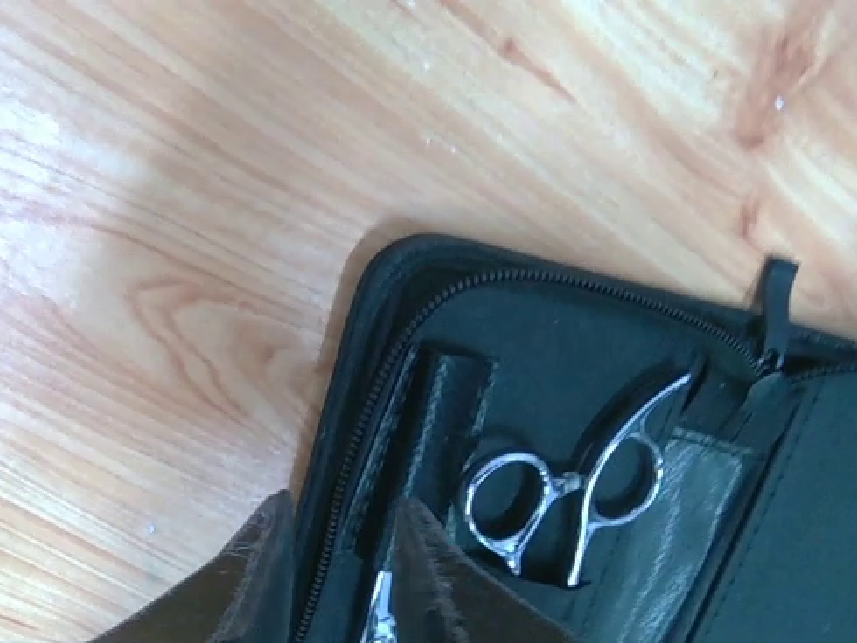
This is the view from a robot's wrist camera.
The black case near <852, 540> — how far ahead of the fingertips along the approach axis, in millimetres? 25 mm
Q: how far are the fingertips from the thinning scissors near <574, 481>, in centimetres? 6.7 cm
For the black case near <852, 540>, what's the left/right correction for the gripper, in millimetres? Right by 140 mm
